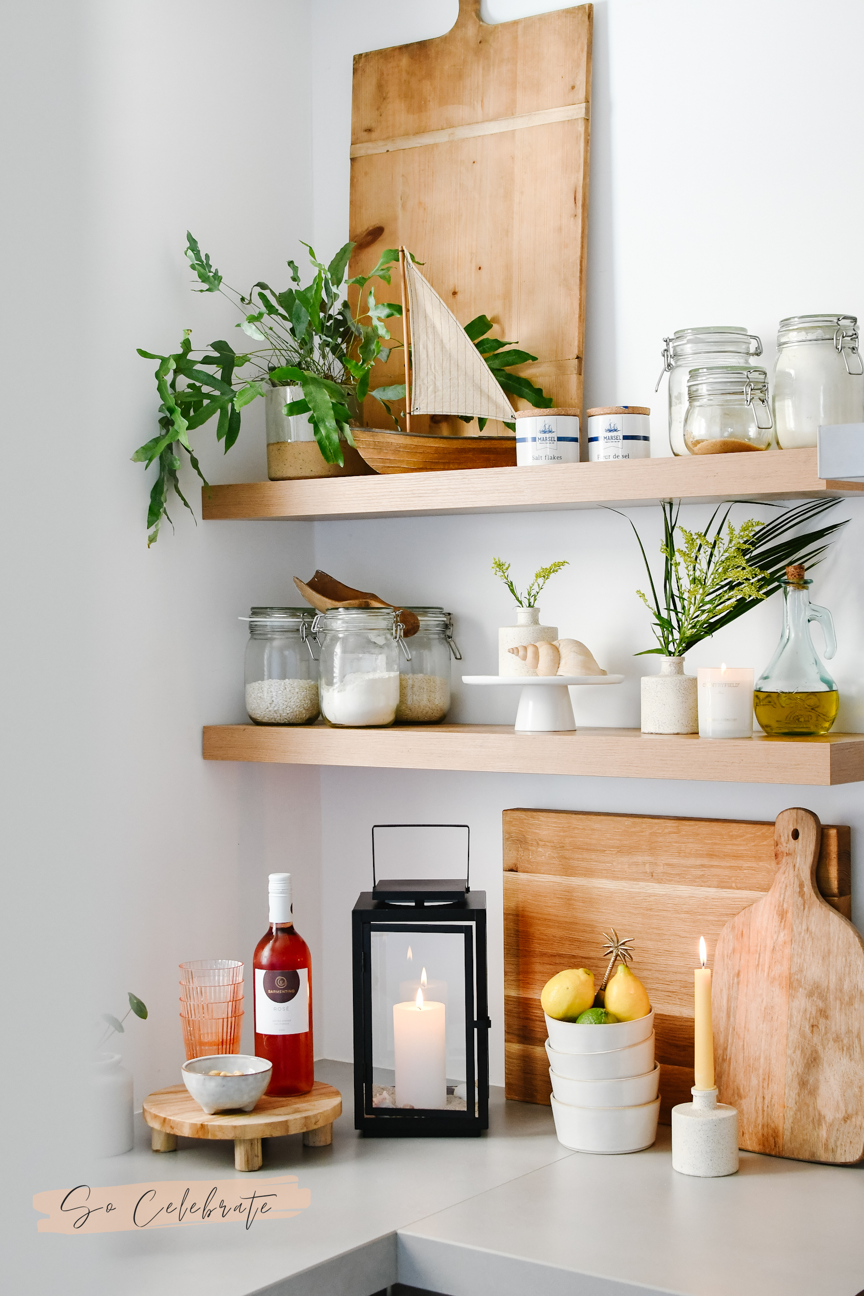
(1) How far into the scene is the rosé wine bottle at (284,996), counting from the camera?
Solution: 268.6 cm
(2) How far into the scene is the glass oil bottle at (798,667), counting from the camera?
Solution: 258.7 cm
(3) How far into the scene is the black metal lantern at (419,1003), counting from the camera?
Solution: 270.0 cm
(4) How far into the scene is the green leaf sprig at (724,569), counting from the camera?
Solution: 262.9 cm
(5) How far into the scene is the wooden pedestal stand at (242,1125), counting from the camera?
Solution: 253.6 cm
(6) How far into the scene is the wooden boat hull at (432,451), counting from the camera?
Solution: 280.4 cm
